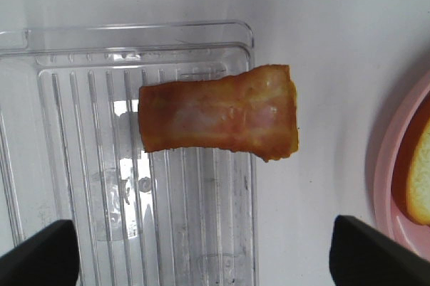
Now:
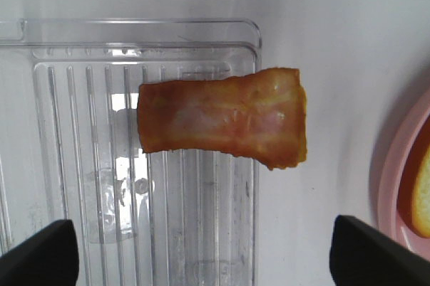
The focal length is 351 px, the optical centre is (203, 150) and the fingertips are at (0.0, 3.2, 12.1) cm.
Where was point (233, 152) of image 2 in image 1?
[231, 148]
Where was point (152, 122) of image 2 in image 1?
[153, 122]
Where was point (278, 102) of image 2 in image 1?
[271, 97]
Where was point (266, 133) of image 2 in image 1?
[260, 127]
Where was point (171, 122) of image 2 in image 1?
[171, 122]
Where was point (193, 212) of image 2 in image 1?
[195, 208]
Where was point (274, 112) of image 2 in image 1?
[268, 106]
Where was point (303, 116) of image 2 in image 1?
[294, 109]
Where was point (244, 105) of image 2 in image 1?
[239, 102]
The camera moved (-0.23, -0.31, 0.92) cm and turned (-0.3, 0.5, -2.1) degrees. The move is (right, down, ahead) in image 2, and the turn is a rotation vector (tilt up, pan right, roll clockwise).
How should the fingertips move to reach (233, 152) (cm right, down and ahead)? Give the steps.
Same point in image 1: (231, 148)
Lens distortion: small
Corrected for the turn = (231, 148) rotated by (0.3, -0.5, 2.1) degrees = (228, 147)
Disparity in x = 228 - 233 = -5 px, too small to triangulate
Depth by eye ≈ 20.0 cm
Right of the camera = (x - centre x) * depth / focal length = (233 - 203) * 20.0 / 351 = 1.7 cm
Down from the camera = (y - centre y) * depth / focal length = (152 - 150) * 20.0 / 351 = 0.1 cm
From the fingertips = (right, down, depth) - fingertips = (1.7, 0.1, 20.0) - (0.0, 3.2, 12.1) = (1.7, -3.1, 7.9) cm
If I closed now, would that point be between the fingertips? no
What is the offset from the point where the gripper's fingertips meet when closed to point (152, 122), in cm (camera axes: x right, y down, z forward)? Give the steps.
Same point in image 1: (153, 122)
Lens distortion: small
Corrected for the turn = (153, 122) rotated by (0.3, -0.5, 2.1) degrees = (151, 118)
Disparity in y = 118 - 122 = -4 px, too small to triangulate
Depth by eye ≈ 21.1 cm
Right of the camera = (x - centre x) * depth / focal length = (152 - 203) * 21.1 / 351 = -3.1 cm
Down from the camera = (y - centre y) * depth / focal length = (122 - 150) * 21.1 / 351 = -1.7 cm
From the fingertips = (right, down, depth) - fingertips = (-3.1, -1.7, 21.1) - (0.0, 3.2, 12.1) = (-3.1, -4.9, 9.0) cm
If I closed now, would that point be between the fingertips? no
